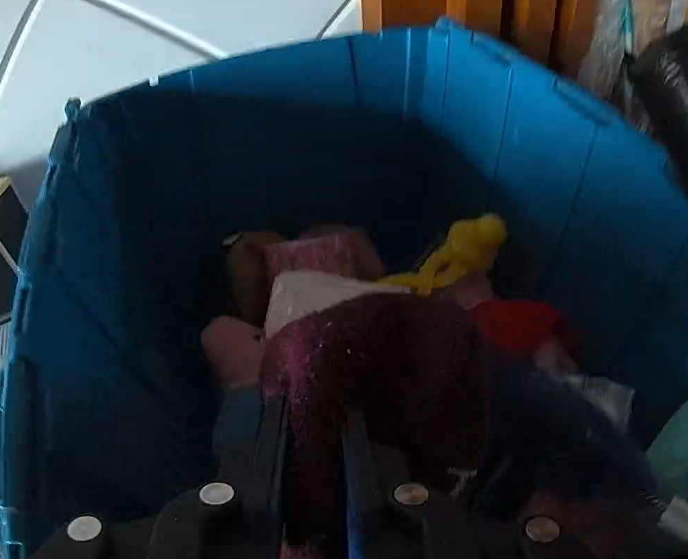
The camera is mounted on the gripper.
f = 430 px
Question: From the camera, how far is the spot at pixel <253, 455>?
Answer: 8.8 cm

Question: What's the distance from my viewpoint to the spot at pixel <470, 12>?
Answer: 53.5 cm

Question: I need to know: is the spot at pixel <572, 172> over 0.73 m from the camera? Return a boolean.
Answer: False

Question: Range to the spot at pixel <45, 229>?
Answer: 19.2 cm

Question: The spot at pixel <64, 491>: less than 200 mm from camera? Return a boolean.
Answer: True

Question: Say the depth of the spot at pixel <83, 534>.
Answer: 5.6 cm

